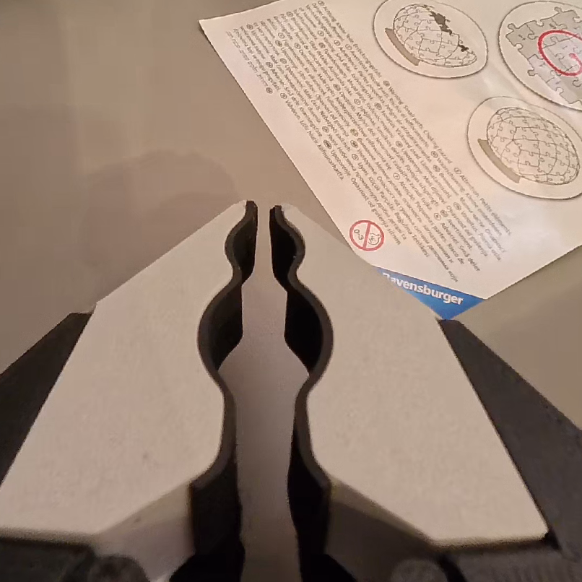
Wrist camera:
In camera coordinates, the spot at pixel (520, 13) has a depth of 26.1 cm.
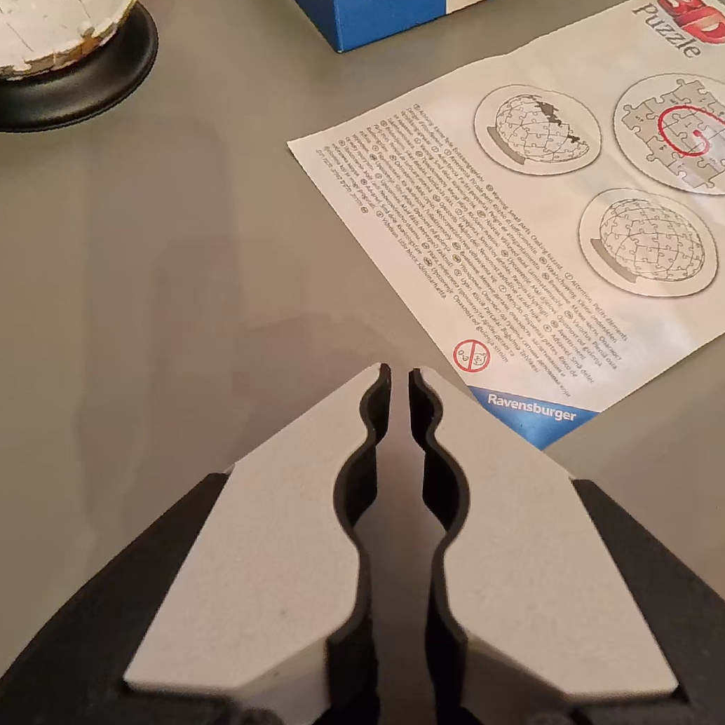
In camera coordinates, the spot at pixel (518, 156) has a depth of 22.4 cm.
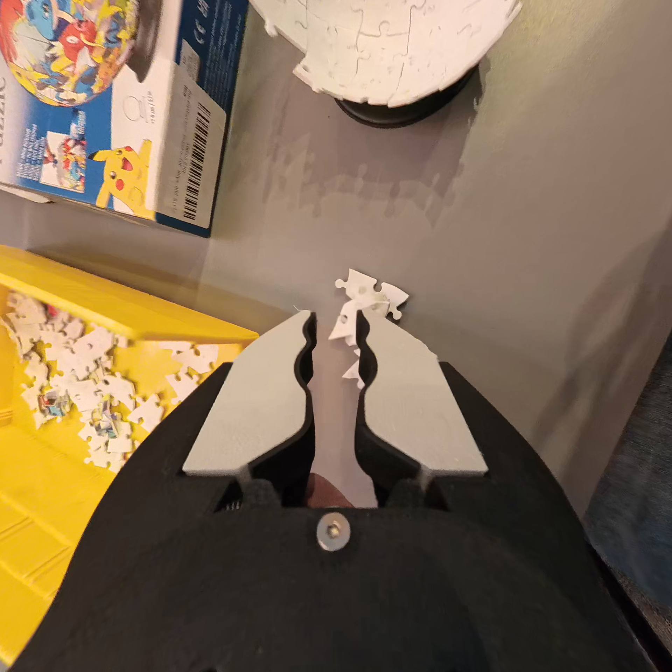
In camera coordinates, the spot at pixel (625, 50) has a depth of 13.4 cm.
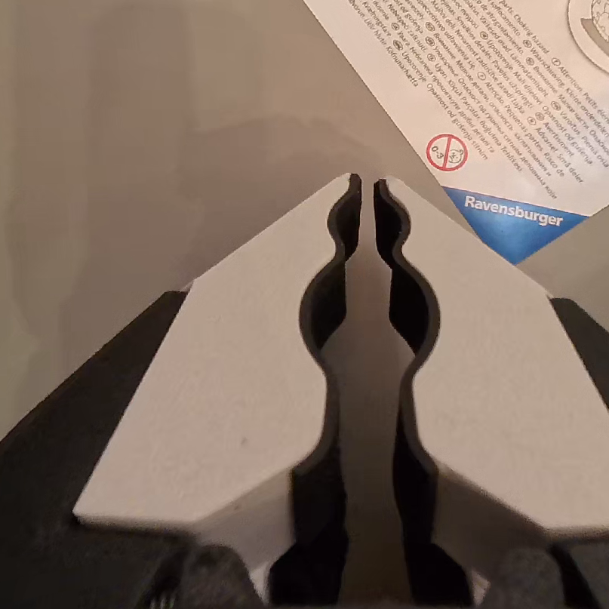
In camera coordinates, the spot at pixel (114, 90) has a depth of 18.1 cm.
